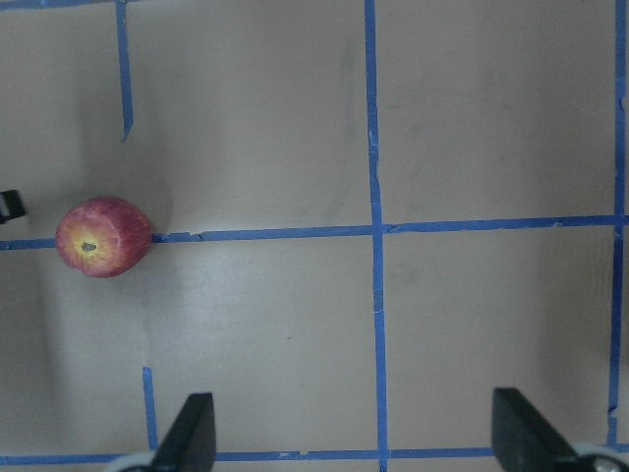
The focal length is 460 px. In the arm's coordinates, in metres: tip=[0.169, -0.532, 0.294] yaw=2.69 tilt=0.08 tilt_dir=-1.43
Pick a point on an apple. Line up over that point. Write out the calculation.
Apple: pixel (103, 235)
Going straight down, the gripper lands at: (342, 279)
Gap right in the image ≈ -0.215 m
Gap up in the image ≈ 0.052 m
Image right, in the arm's axes = (cos(yaw), sin(yaw)) = (cos(2.69), sin(2.69)) = (-0.900, 0.436)
Image up, in the arm's axes = (-sin(yaw), cos(yaw)) = (-0.436, -0.900)
Move = gap right × image right + gap up × image up = -0.215 × (-0.900, 0.436) + 0.052 × (-0.436, -0.900) = (0.171, -0.141) m
Target = tip + move = (0.169, -0.532) + (0.171, -0.141) = (0.340, -0.673) m
Length of the move = √(0.171² + (-0.141)²) = 0.222 m
Lined up to begin with (within 0.02 m)? 0.222 ≥ 0.02, so no
